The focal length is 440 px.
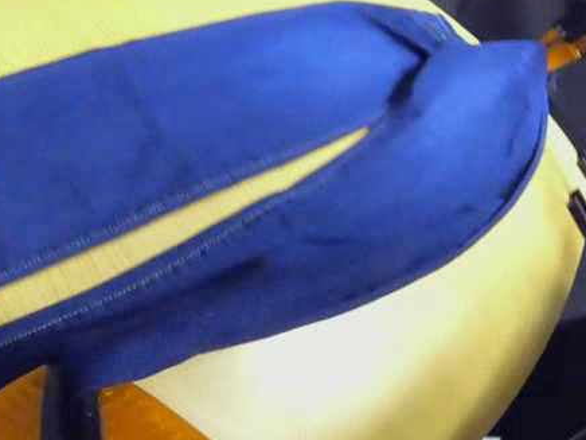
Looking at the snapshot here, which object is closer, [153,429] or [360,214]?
[153,429]

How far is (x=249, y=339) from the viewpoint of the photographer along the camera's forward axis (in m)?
0.284

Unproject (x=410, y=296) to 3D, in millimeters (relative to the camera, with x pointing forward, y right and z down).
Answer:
(376, 112, 75)

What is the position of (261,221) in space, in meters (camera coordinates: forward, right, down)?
(0.336, -0.025, 0.001)

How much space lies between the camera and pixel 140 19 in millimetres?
390

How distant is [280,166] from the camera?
372 millimetres

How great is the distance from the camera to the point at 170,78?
36.0 centimetres

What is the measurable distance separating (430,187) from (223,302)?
0.284 meters

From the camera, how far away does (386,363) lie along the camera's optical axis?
0.335 metres

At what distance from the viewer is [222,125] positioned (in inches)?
14.24

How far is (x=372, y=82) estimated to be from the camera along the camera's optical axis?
19.79 inches

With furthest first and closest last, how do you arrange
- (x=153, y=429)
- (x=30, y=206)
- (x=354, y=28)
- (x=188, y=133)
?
(x=354, y=28)
(x=188, y=133)
(x=30, y=206)
(x=153, y=429)

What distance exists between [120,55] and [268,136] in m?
0.160

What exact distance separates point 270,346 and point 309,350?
0.033 m

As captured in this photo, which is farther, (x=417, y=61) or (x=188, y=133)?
(x=417, y=61)

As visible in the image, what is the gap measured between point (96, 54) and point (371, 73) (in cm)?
33.3

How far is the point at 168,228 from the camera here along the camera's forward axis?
29.6 centimetres

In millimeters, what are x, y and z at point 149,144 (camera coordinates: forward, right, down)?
(317, -110, -67)

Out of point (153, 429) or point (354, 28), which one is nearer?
point (153, 429)

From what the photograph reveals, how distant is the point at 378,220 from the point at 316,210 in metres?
0.068

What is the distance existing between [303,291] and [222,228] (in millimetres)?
81

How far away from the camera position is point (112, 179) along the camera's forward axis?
288 mm

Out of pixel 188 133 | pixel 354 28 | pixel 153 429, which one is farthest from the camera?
pixel 354 28
